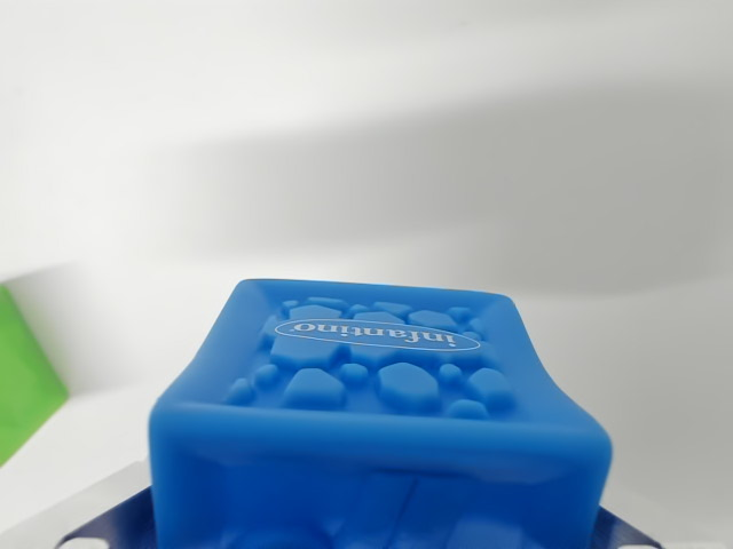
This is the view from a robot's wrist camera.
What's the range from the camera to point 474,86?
20 cm from the camera.
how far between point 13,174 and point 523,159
18 cm
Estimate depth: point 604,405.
Estimated at 24 cm.
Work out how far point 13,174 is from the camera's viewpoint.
Maybe 21 cm.
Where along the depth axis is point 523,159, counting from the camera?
That's 21 cm.
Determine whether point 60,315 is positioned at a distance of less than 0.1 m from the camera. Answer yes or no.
no
